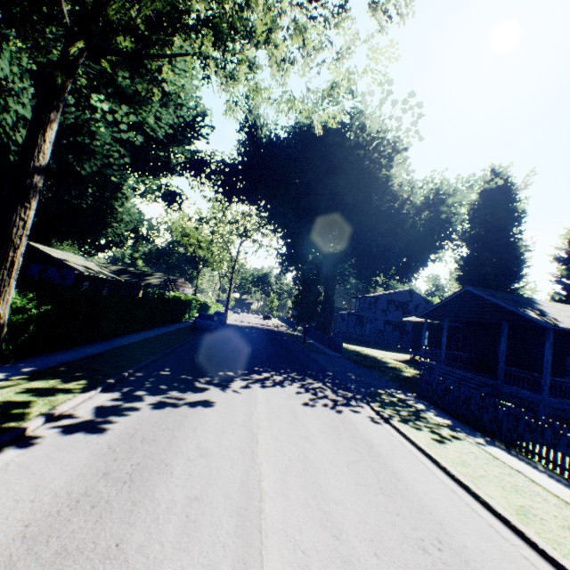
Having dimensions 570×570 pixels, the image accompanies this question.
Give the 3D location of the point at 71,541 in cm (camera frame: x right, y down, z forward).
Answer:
(-248, 298, 331)

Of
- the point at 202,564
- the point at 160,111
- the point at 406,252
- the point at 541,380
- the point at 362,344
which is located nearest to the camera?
the point at 202,564

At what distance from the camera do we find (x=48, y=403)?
642cm

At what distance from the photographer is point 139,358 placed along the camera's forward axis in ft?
39.0

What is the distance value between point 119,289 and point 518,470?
1864 inches

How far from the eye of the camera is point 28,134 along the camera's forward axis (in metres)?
5.65

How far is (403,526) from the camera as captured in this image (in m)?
4.50

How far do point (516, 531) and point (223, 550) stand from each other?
4954mm

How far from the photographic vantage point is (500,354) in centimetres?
1620

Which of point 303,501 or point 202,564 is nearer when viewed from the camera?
point 202,564

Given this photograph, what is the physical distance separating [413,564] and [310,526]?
1.41 m

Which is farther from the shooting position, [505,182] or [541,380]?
[505,182]

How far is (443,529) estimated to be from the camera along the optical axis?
461 cm

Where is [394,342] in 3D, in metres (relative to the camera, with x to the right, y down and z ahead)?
(16.72, 8.73, 43.31)

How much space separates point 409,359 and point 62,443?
33744 mm

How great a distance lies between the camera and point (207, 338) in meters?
21.8

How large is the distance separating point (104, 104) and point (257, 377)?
16215 mm

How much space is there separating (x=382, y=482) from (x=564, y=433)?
5.69 metres

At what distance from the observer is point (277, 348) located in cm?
2277

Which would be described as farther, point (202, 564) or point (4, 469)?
point (4, 469)

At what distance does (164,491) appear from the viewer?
4391 mm

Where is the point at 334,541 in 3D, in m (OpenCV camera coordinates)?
(0.69, 3.57, 3.96)

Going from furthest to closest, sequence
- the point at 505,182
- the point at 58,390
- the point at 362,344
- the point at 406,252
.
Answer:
the point at 362,344 > the point at 406,252 > the point at 505,182 > the point at 58,390
